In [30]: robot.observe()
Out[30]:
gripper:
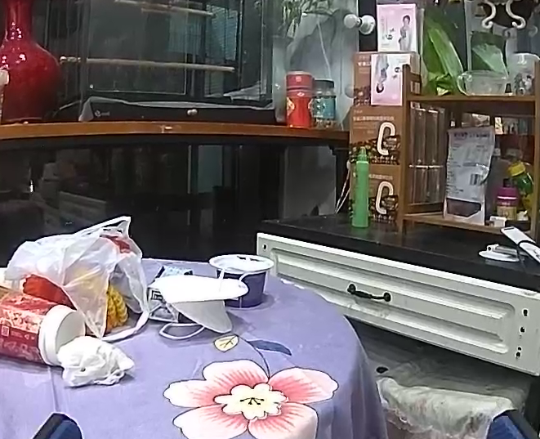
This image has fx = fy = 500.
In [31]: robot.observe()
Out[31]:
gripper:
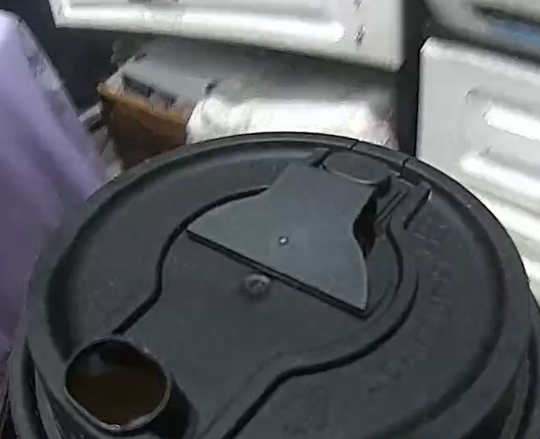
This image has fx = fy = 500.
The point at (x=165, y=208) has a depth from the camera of 9 centimeters.
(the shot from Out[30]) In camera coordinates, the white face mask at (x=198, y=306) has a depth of 57 centimeters.
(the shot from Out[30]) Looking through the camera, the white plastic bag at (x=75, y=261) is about 57 centimeters away.
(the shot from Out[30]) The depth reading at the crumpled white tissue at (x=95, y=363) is 45 centimeters.
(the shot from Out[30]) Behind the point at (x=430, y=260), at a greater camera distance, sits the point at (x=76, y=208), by 142 centimeters.
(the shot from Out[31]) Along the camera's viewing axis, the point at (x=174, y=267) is 8 centimeters out.
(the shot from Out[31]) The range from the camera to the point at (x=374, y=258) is 8 centimeters.
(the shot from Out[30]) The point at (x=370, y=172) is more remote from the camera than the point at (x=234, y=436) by 99 centimeters.
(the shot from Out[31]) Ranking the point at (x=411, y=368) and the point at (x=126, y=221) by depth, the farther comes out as the point at (x=126, y=221).
